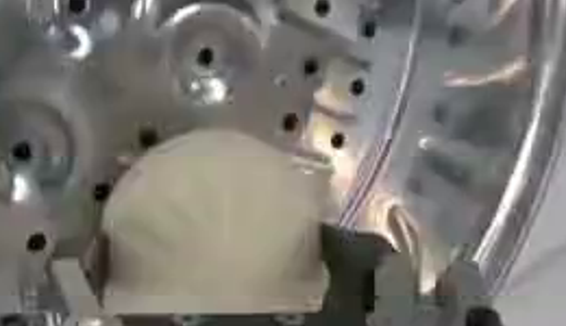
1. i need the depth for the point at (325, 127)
0.285m.
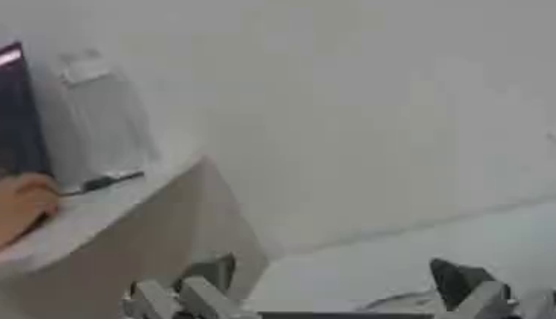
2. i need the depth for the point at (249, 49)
0.767m.
